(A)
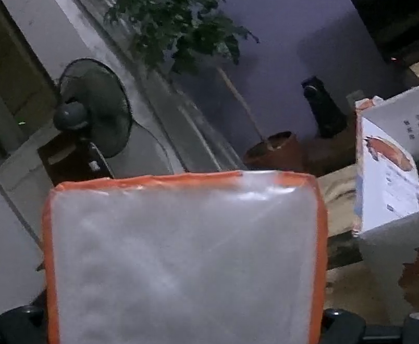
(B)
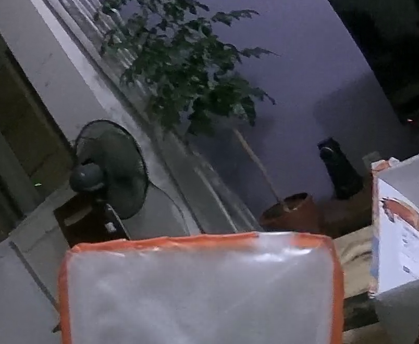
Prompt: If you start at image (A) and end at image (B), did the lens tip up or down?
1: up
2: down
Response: 1

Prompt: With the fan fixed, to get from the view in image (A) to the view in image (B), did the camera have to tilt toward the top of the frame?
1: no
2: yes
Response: 2

